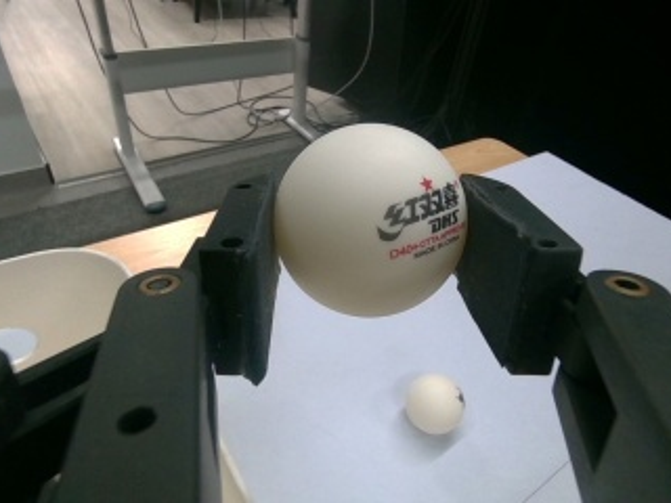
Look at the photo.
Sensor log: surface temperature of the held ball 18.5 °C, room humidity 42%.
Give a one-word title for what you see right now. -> Gripped
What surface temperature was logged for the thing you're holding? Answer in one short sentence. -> The logged surface temperature is 18.5 °C.
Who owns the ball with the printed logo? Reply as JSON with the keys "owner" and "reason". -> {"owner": null, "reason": "I can't tell who owns the ball from a photo."}
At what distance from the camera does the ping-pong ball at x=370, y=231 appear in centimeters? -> 10
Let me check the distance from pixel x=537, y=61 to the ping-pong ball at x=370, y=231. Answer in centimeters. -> 158
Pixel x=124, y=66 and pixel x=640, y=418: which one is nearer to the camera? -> pixel x=640, y=418
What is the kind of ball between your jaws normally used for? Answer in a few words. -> Playing table tennis
